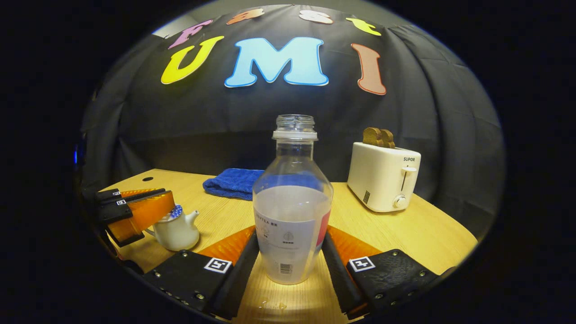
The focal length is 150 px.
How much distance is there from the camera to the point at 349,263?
0.208ft

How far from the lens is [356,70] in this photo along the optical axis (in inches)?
15.01

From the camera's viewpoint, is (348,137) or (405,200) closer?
(405,200)

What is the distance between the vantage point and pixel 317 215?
86mm

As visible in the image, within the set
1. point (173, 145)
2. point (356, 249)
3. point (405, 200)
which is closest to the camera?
point (356, 249)

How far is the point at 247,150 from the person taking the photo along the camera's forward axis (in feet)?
1.486

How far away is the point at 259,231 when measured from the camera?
0.095 meters

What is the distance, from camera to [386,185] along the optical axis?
24.1cm

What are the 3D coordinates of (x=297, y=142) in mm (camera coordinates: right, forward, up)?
(5, 90, 16)

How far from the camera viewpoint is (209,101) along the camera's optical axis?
1.328 feet

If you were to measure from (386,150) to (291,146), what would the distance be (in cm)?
24.0

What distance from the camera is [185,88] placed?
385 millimetres

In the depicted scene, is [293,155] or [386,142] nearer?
[293,155]

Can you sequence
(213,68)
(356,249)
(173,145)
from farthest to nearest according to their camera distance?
(173,145) > (213,68) > (356,249)

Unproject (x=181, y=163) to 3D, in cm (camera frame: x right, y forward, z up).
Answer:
(-45.5, 48.1, 1.2)

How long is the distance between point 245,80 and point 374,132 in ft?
1.422

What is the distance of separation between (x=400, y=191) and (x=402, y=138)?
0.354 metres

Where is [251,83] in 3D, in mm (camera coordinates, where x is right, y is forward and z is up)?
(-122, 390, 306)

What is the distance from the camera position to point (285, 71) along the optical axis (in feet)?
1.255

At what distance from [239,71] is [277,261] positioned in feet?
1.861

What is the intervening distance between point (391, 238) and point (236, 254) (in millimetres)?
250

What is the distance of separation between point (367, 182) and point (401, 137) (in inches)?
13.44

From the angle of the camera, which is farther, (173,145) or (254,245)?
(173,145)
